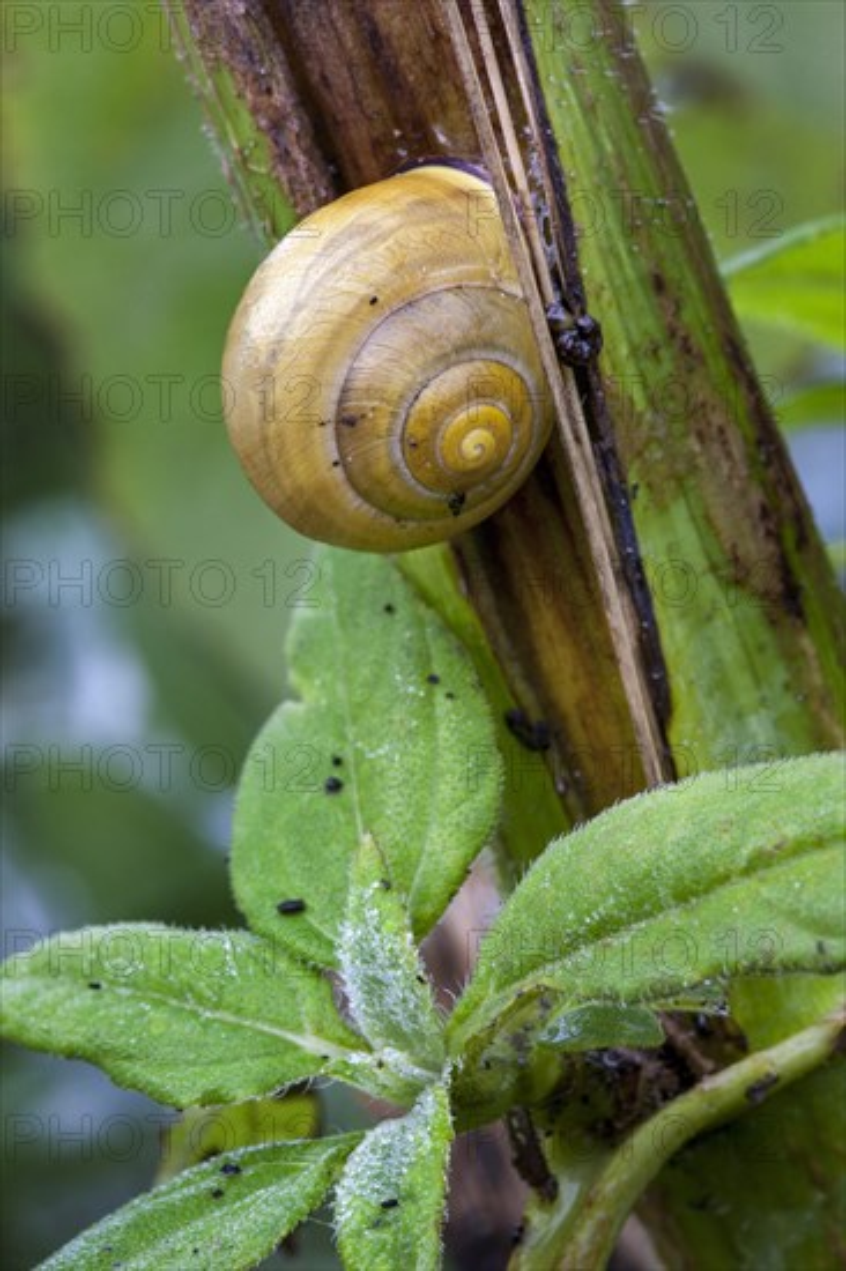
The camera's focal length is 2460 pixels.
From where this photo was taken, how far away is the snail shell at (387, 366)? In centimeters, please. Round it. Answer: 13 cm
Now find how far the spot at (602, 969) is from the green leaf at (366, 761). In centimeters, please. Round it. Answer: 3 cm
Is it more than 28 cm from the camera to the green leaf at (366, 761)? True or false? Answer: False
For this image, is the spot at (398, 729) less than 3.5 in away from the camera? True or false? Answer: False
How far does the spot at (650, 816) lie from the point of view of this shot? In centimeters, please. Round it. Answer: 12 cm
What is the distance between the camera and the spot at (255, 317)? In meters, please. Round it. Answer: 0.13 m
